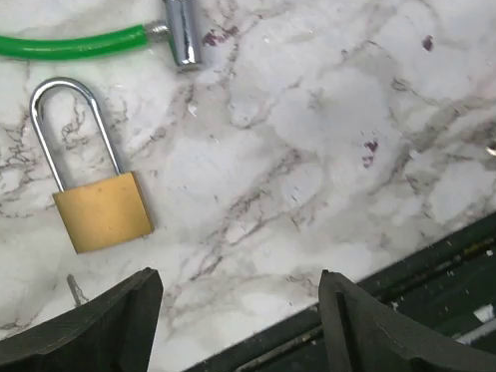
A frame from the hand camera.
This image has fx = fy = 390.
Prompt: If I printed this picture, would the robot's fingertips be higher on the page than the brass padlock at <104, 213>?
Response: Nope.

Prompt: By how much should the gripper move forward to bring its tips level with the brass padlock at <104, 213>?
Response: 10.0 cm in the pointing direction.

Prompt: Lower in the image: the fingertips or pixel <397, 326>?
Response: Pixel <397, 326> is lower in the image.

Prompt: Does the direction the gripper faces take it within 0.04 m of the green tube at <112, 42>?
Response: Nope.

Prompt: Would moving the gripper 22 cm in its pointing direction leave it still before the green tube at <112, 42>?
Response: Nope.

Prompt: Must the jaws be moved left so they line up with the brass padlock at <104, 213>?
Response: Yep.

